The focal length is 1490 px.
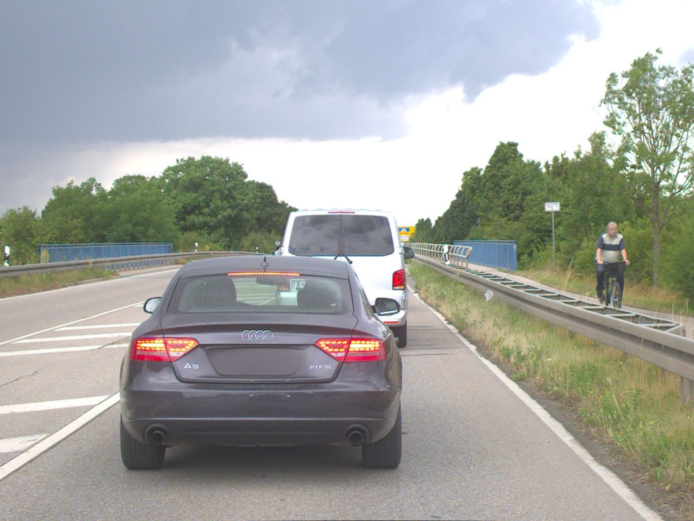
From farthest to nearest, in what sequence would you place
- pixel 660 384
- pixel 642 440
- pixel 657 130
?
pixel 657 130 > pixel 660 384 > pixel 642 440

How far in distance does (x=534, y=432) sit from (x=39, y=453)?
3919mm

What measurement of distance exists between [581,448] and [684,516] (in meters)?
2.85

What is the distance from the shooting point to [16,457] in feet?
33.8

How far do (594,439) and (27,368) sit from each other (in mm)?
8236

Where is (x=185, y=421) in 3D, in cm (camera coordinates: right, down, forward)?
(-95, 94, 874)

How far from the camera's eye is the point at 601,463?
10.2 meters

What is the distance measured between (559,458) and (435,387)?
503 centimetres

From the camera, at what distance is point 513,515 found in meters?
8.31

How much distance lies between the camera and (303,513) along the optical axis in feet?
27.1

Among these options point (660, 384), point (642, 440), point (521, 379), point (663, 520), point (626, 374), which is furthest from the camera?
point (521, 379)

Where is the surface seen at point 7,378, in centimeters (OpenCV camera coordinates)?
(-367, 126, 1612)

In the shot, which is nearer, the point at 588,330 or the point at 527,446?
the point at 527,446

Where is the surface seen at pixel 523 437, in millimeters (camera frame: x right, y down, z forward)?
(1377, 1368, 11557)

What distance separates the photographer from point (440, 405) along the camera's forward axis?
544 inches

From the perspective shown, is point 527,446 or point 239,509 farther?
point 527,446

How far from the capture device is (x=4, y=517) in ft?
26.9

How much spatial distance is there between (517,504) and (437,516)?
0.61 meters

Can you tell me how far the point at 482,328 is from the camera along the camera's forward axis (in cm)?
2408

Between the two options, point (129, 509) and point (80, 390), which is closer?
point (129, 509)

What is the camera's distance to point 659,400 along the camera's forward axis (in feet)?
38.9

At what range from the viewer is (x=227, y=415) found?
873 cm

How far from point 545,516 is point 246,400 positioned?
6.06 ft
